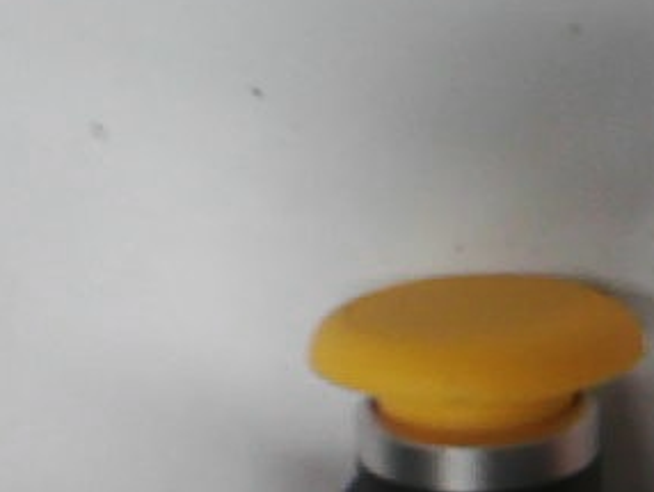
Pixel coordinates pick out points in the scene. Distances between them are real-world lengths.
distance from pixel (442, 461) to pixel (563, 332) is roughly twenty millimetres
Of pixel (442, 461) and pixel (641, 179), the more distant from the viewpoint is pixel (641, 179).
The scene depth at pixel (373, 298) is one hundred thirty-two millimetres.
Relative to the camera, pixel (563, 332) sits at a depth of one hundred nineteen millimetres.
Along the camera's viewing axis, pixel (401, 234) is one hundred forty-three millimetres out.
The segment joining pixel (126, 184) and pixel (401, 234) has a length of thirty-six millimetres.
The distance from the camera to pixel (181, 232) is one hundred forty-eight millimetres.
